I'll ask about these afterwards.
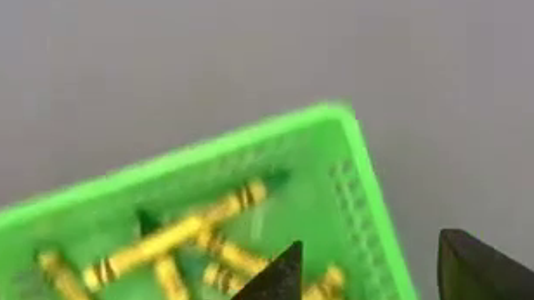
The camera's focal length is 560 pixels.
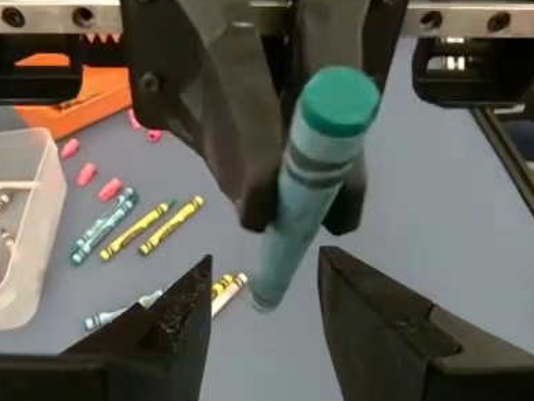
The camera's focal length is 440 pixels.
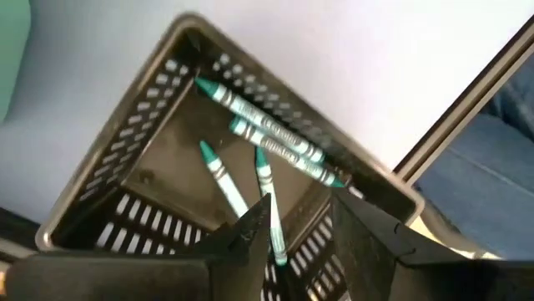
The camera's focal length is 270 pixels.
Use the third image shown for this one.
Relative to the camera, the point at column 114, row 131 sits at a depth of 0.10 m.
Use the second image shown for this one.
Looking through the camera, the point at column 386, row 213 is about 0.42 m away.
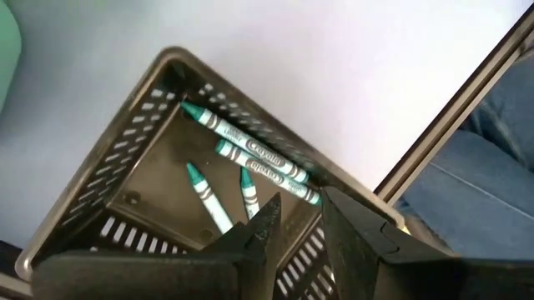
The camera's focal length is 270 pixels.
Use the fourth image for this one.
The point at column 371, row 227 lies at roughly 0.07 m from the camera.
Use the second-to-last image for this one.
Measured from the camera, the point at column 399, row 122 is 0.20 m away.
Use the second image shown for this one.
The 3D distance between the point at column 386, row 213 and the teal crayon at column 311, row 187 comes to 0.37 m.
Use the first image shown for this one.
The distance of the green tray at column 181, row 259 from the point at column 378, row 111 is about 0.10 m.
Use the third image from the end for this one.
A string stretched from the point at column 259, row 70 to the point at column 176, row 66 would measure 0.04 m.
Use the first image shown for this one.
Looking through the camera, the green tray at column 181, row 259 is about 0.23 m away.
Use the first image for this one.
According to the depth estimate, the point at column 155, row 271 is 0.23 m from the camera.
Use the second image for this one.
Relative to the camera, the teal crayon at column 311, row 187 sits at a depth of 0.07 m.
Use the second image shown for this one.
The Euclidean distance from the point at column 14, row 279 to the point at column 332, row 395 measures 0.25 m.
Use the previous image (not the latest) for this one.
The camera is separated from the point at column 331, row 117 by 0.18 m.
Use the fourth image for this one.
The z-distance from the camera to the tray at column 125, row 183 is 0.16 m.
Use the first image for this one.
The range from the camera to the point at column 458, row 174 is 0.23 m.
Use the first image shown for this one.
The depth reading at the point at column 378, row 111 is 0.24 m.
